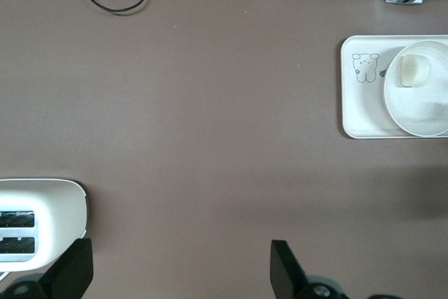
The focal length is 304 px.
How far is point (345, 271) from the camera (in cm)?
65.5
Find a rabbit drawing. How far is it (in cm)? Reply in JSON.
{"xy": [366, 66], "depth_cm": 65.9}
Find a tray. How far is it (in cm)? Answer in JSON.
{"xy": [362, 120], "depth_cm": 65.7}
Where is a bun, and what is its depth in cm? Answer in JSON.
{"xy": [416, 71], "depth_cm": 64.0}
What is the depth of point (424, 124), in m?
0.66
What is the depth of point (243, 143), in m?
0.65
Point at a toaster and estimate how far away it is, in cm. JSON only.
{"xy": [18, 218], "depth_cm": 51.8}
